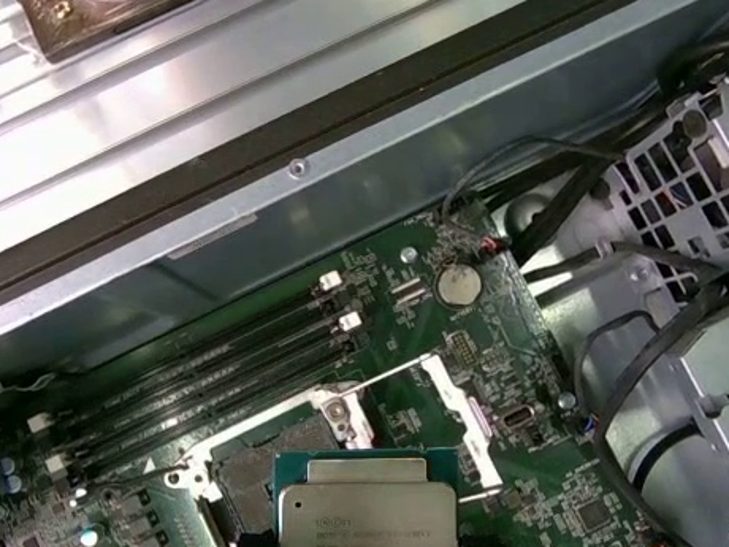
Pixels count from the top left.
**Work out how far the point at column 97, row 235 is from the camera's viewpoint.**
Around 5.9 in

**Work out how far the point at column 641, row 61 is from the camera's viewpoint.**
Around 8.9 in

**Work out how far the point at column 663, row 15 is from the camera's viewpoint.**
Around 6.6 in

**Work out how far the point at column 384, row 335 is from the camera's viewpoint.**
Around 11.7 in

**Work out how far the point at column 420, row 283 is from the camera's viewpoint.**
Around 11.9 in

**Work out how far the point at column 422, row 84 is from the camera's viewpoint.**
Around 6.3 in

